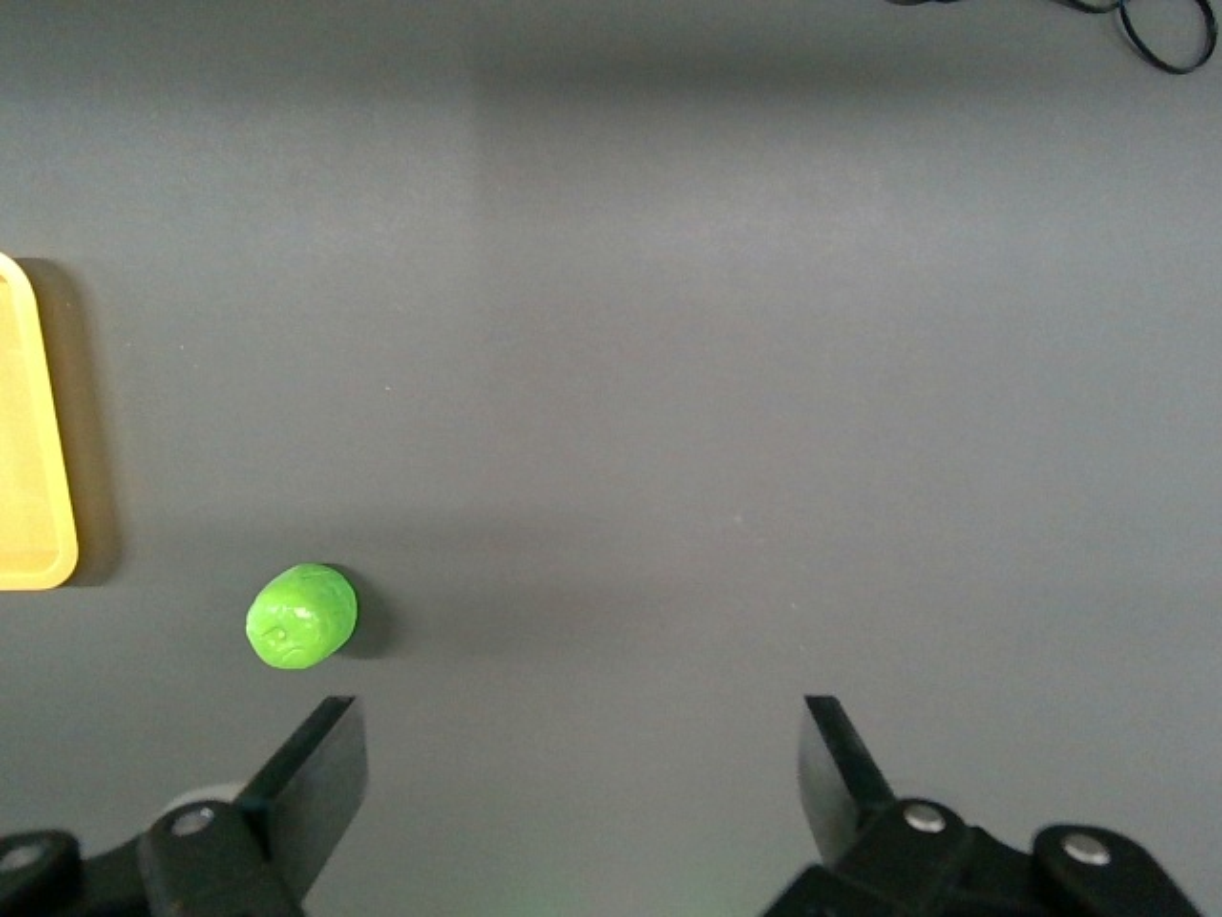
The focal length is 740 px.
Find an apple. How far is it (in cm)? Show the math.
Position in the image: (304, 616)
Endpoints: (274, 580), (332, 656)
Size in the image = √((332 - 274)² + (656 - 580)²) = 96 px
True size ≈ 7.3 cm
Depth = focal length × true size / size in the image = 740 × 7.3 / 96 = 56.3 cm
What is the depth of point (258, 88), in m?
0.54
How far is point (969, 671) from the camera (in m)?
0.61
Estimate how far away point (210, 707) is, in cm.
63.4
